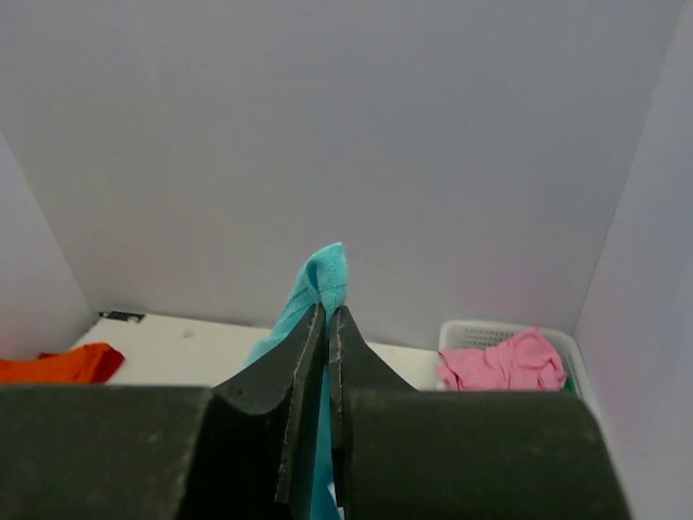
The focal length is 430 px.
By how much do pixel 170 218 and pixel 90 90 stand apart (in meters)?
0.283

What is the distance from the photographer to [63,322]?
106.6 cm

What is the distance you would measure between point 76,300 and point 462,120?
103.9cm

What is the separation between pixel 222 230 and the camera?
92.2 centimetres

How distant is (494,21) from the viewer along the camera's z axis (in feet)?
1.947

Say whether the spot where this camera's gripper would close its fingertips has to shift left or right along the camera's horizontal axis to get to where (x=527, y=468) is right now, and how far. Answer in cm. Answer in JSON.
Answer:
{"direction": "right", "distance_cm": 2.0}

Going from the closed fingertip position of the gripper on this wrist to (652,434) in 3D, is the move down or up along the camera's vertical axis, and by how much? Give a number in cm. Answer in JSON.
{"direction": "down", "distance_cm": 20.1}

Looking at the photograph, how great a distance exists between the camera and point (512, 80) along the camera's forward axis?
0.632m

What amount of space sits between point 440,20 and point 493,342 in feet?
2.013

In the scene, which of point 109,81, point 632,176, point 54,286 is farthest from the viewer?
point 54,286

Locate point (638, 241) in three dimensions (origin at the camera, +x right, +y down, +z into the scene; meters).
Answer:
(0.431, -0.038, 0.621)

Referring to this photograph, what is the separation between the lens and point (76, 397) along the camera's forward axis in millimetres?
34

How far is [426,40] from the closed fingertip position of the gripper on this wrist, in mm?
606

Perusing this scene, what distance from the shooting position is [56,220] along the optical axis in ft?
3.263

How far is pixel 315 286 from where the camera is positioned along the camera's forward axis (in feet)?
0.493

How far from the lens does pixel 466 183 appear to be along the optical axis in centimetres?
74.1

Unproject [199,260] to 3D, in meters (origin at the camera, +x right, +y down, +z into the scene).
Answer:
(-0.343, -0.014, 0.987)

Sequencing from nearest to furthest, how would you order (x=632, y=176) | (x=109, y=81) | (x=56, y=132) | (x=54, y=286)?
(x=632, y=176) < (x=109, y=81) < (x=56, y=132) < (x=54, y=286)

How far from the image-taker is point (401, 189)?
0.775 m

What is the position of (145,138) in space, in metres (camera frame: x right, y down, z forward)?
(-0.396, -0.252, 0.827)

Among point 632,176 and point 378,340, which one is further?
point 378,340

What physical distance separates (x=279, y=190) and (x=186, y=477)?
2.719 ft

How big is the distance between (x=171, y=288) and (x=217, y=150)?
16.51 inches

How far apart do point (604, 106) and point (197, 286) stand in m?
0.904

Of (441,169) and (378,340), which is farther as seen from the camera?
(378,340)

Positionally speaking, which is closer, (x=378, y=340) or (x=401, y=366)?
(x=401, y=366)

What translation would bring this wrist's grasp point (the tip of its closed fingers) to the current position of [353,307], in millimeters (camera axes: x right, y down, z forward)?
(21, 75, 814)
